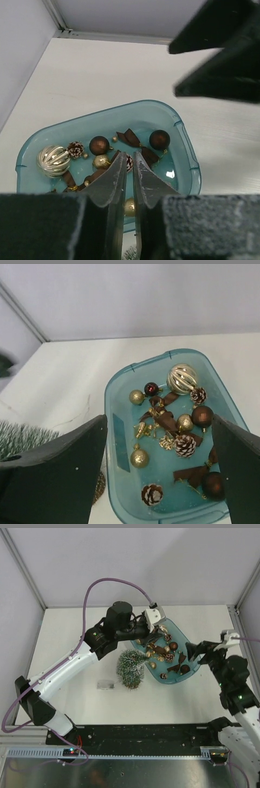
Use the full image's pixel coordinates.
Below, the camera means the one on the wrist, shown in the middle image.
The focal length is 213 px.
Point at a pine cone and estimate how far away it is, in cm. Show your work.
Position in the image: (185, 445)
Edge pixels: (185, 434), (185, 457)
Span in the image = 457 - 434 = 23 px
True span ≈ 4.2 cm
Distance = focal length · true span / span in the image = 213 · 4.2 / 23 = 38.9 cm
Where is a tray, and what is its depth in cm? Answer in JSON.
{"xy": [111, 389], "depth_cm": 50.2}
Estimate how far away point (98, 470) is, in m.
0.128
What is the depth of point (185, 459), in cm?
42.8
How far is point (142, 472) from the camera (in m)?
0.432
